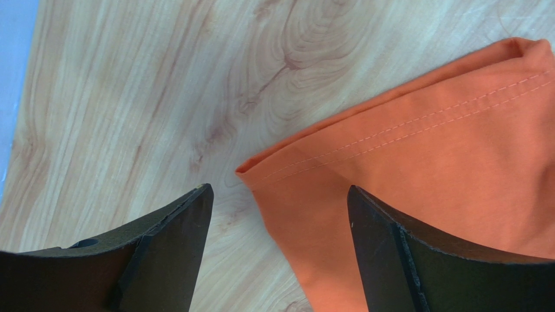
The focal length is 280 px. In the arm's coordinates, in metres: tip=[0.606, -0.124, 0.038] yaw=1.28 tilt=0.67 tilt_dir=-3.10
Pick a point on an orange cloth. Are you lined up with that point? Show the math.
Orange cloth: at (444, 145)
Spot straight below the gripper: (287, 184)
Offset right in the picture ~ 0.081 m
Offset up in the picture ~ 0.027 m
Picture right, in the arm's axes = (cos(yaw), sin(yaw)) = (cos(1.28), sin(1.28)) = (0.287, 0.958)
Picture up, in the arm's axes = (-sin(yaw), cos(yaw)) = (-0.958, 0.287)
Move = offset right * picture right + offset up * picture up = 0.081 * (0.287, 0.958) + 0.027 * (-0.958, 0.287) = (-0.003, 0.085) m
New position = tip + move = (0.606, -0.124) + (-0.003, 0.085) = (0.603, -0.039) m
Distance to move = sqrt((-0.003)**2 + 0.085**2) = 0.085 m
Lined up (within 0.02 m)? 0.085 >= 0.02, so no
